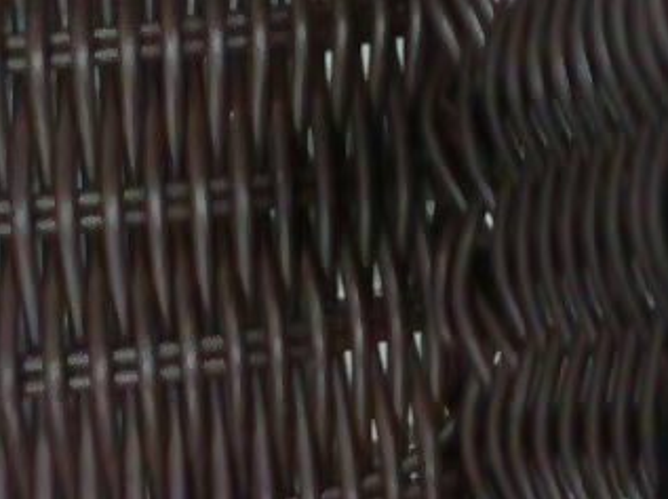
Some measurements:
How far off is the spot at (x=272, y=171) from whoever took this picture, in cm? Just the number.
19.7
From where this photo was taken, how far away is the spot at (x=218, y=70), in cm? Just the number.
19.7
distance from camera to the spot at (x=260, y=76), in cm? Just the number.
19.7
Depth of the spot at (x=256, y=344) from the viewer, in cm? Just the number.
19.5
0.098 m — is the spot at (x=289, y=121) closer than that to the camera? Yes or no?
no
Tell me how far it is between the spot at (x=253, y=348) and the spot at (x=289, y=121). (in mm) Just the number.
35
